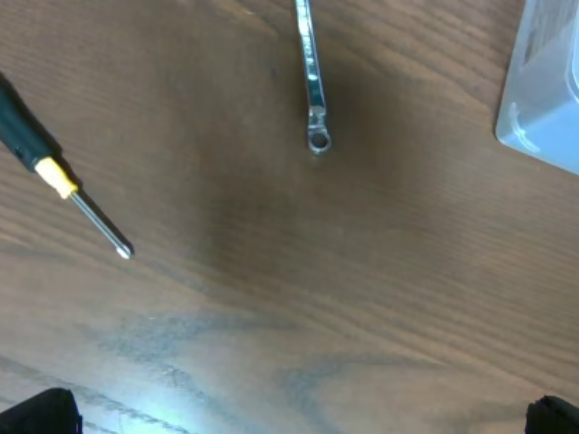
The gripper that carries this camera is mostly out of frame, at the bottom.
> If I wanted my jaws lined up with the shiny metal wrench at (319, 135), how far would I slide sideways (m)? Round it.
Right: 0.01 meters.
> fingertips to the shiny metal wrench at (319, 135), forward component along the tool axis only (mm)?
235 millimeters.
